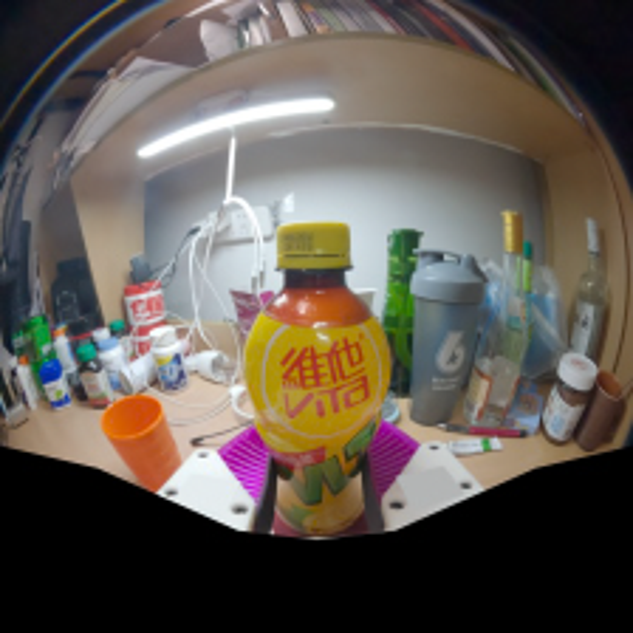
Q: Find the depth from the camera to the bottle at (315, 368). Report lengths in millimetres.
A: Approximately 70 millimetres.
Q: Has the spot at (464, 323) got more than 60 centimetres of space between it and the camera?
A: nope
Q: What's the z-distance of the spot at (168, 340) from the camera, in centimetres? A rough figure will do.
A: The camera is 36 centimetres from the spot at (168, 340).
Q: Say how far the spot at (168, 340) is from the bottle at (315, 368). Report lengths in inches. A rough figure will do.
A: About 15 inches apart.
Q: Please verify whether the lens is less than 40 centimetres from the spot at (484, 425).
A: yep
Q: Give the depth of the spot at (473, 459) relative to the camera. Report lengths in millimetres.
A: Its depth is about 206 millimetres.
